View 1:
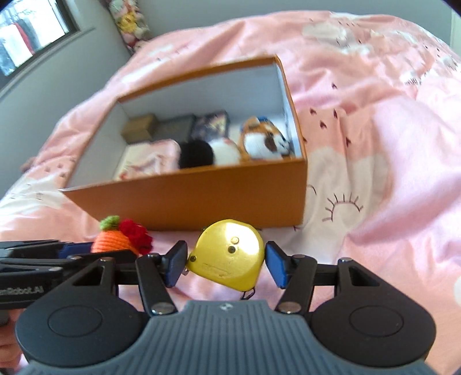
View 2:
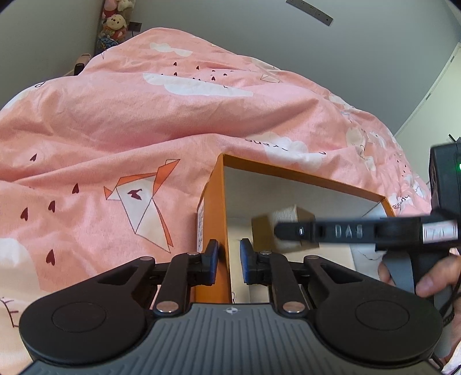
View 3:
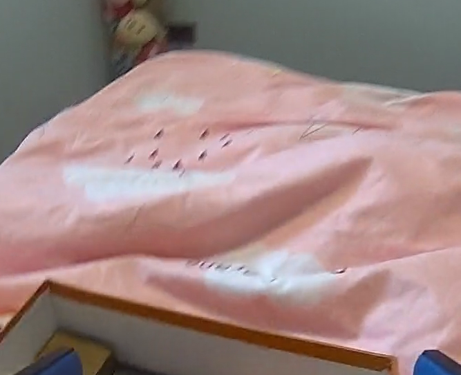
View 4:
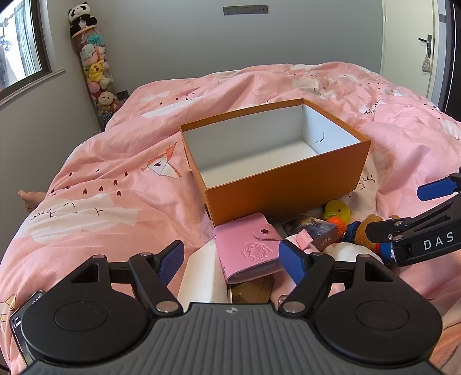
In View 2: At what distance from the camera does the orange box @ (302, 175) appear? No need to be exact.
25 cm
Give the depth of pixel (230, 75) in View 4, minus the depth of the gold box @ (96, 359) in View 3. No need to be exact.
58 cm
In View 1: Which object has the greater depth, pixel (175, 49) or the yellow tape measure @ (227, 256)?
pixel (175, 49)
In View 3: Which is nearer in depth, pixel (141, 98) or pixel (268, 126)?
pixel (268, 126)
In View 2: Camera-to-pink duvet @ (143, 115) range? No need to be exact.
28 cm
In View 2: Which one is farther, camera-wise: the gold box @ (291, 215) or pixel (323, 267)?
the gold box @ (291, 215)
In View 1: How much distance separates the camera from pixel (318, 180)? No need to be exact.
26 cm
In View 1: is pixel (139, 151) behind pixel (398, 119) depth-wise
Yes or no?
yes
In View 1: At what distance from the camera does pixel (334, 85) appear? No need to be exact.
31 cm
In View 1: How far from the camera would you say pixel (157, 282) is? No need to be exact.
7 cm
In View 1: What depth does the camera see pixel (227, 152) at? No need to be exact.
23 cm
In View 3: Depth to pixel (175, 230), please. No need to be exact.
56 cm
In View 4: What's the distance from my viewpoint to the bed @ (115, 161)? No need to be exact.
49 cm
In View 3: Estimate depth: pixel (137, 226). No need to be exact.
56 cm
